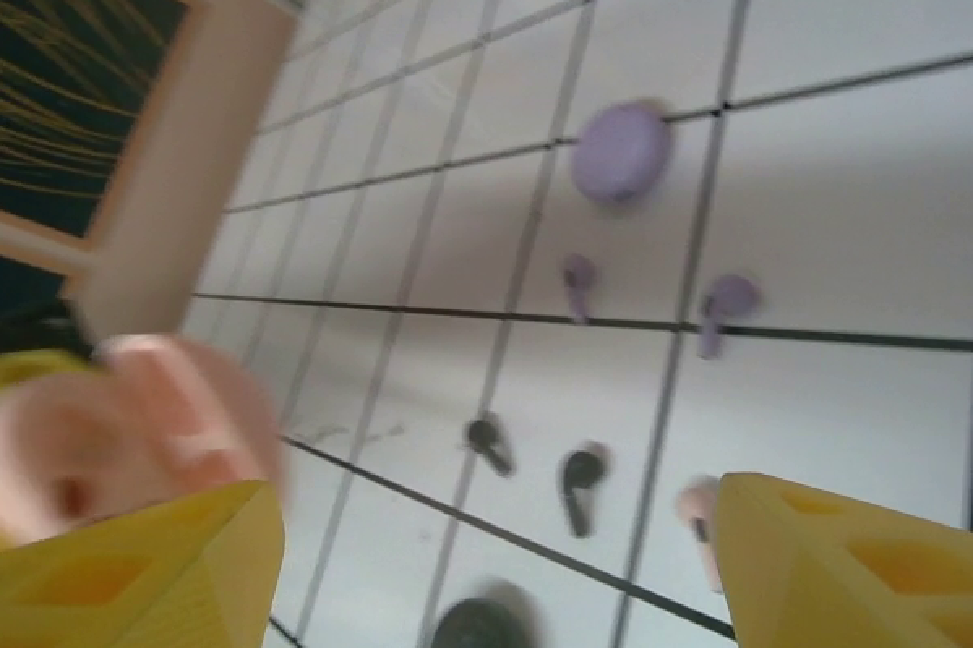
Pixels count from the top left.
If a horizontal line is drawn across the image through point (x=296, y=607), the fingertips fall above it.
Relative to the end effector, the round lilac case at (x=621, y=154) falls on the right.
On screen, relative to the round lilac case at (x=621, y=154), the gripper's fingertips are lower.
